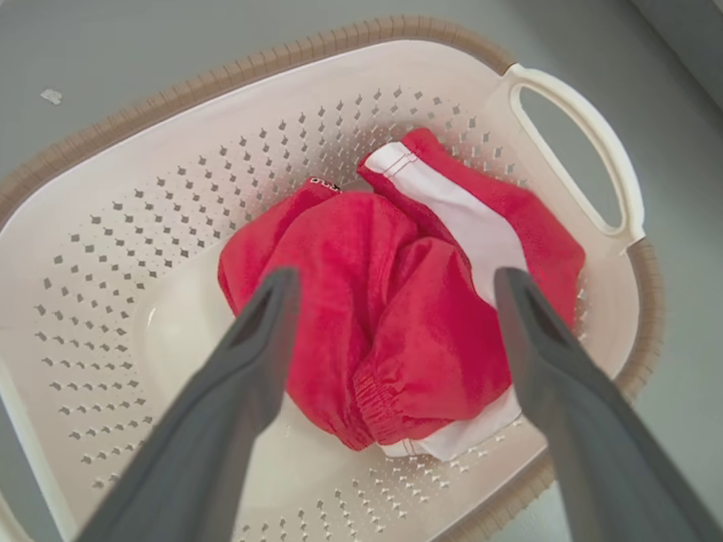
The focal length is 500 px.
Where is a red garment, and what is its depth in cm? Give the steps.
Location: (397, 370)
Edges: (346, 192), (491, 402)
Size in the image = √((491 - 346)² + (402 - 192)²) = 255 px
True size ≈ 14.5 cm
Distance = focal length · true size / size in the image = 500 · 14.5 / 255 = 28.4 cm
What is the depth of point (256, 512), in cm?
30.1
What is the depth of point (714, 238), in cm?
44.8
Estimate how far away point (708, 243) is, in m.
0.446
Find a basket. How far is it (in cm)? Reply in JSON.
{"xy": [85, 308], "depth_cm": 27.0}
